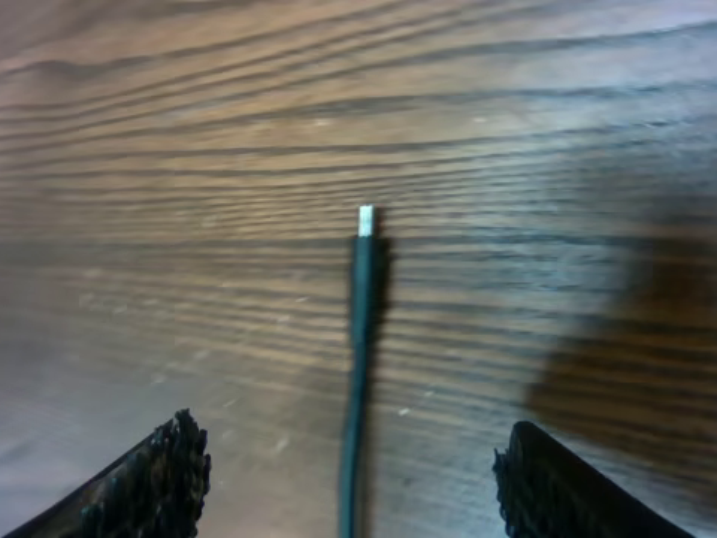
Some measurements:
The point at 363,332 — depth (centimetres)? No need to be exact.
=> 12 cm
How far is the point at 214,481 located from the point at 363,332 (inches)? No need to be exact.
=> 3 in
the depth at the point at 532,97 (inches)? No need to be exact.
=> 4 in
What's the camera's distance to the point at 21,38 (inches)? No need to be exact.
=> 7 in
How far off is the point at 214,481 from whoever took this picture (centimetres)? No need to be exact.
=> 16 cm
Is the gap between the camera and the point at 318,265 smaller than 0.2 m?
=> Yes
